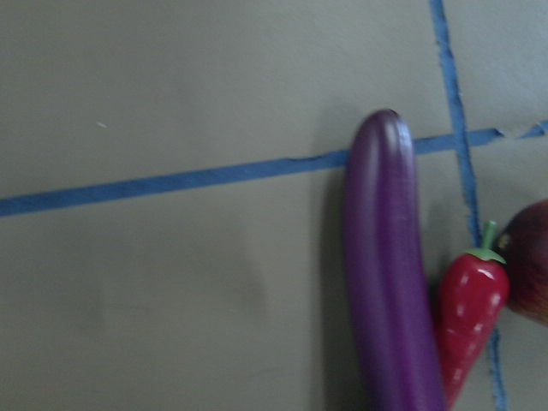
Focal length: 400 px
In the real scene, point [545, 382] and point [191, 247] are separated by 24.0 cm, point to point.
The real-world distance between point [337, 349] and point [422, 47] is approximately 19.5 cm.
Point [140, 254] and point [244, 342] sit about 7.7 cm from each other.
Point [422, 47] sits 25.3 cm from the camera.
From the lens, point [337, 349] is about 23.4 cm away.
